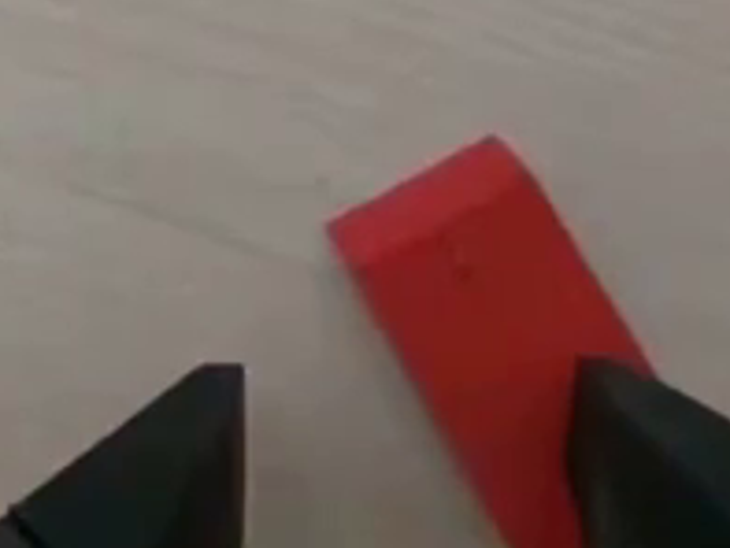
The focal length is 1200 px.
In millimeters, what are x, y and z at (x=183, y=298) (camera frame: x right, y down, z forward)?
(-18, 2, 115)

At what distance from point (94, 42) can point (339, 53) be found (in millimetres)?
25

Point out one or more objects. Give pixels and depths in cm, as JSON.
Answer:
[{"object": "small red block", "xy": [502, 394], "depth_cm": 11.2}]

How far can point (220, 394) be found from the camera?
0.097 metres

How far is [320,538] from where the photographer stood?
0.111m

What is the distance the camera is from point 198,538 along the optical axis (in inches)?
3.18

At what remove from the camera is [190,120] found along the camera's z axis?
11.9 centimetres

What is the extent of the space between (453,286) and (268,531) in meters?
0.028

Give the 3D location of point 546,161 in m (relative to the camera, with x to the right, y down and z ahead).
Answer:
(0.017, -0.011, 0.118)

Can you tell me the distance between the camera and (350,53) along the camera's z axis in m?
0.120

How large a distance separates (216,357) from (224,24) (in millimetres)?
34

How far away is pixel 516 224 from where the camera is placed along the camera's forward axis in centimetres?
11.5

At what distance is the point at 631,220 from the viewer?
11.7 centimetres

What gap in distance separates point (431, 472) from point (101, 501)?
43mm

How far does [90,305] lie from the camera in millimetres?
115
